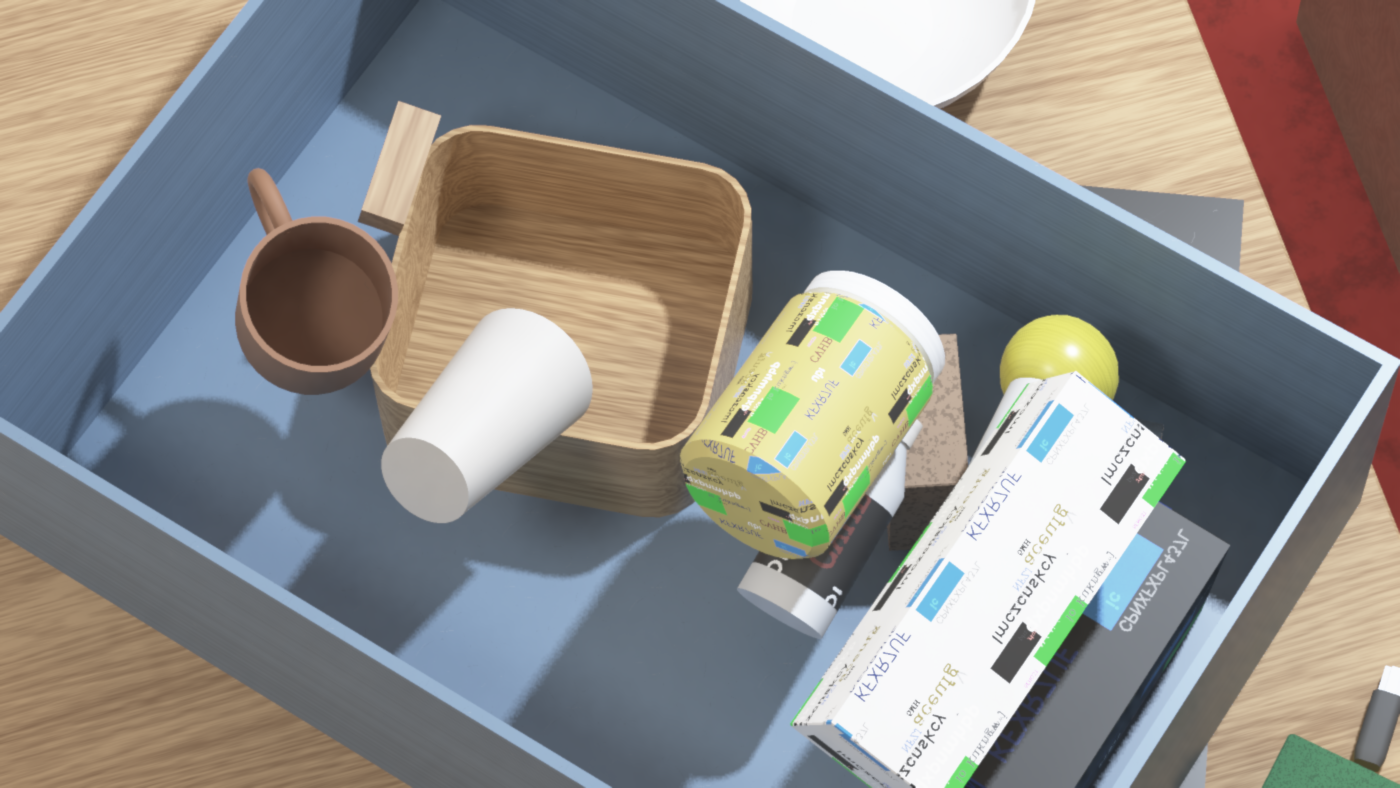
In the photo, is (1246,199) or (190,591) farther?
(1246,199)

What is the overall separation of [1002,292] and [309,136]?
39.3 centimetres

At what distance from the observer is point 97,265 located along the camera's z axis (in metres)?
2.171

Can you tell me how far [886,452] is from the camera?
6.787ft

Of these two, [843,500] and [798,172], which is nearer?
[843,500]

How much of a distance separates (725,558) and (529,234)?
0.219 meters

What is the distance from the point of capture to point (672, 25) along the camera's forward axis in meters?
2.234

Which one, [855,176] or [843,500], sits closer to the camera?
[843,500]

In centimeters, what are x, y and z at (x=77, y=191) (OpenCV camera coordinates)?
(-34.2, -11.1, 233.5)

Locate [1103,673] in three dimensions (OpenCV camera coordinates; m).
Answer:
(0.199, 0.138, 2.092)

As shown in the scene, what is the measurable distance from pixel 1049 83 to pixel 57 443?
579 millimetres

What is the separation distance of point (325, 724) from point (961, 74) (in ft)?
1.655

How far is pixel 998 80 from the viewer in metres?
2.352

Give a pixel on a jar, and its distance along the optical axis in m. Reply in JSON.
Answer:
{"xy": [813, 415], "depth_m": 2.038}

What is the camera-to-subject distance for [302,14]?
224.1cm

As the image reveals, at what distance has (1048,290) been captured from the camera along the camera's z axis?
2232mm

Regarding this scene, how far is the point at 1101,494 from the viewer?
202.1 cm

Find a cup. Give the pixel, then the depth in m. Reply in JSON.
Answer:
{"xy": [487, 414], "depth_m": 2.079}

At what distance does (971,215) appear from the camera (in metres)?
2.212
